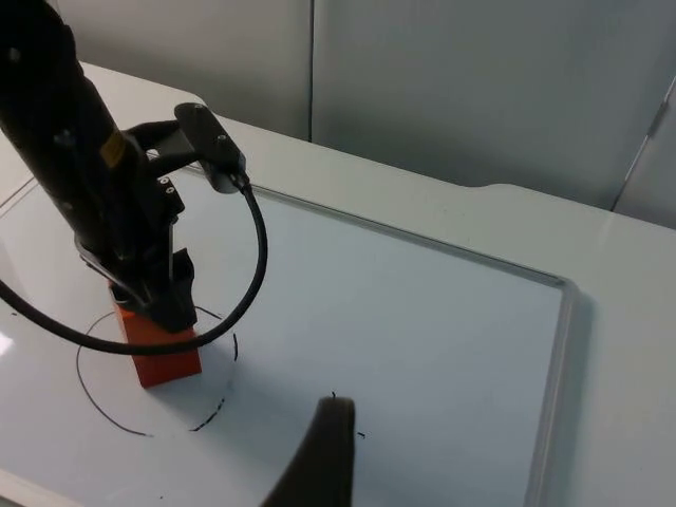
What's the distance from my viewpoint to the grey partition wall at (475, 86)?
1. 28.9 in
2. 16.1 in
1
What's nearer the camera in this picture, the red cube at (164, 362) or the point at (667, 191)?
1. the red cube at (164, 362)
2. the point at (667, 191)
1
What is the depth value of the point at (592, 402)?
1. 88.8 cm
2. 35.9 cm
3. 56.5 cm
3
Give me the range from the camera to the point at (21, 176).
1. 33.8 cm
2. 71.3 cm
2
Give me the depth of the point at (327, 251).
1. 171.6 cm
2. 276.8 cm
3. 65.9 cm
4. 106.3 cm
3
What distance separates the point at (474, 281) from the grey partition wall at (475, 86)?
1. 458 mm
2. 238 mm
2
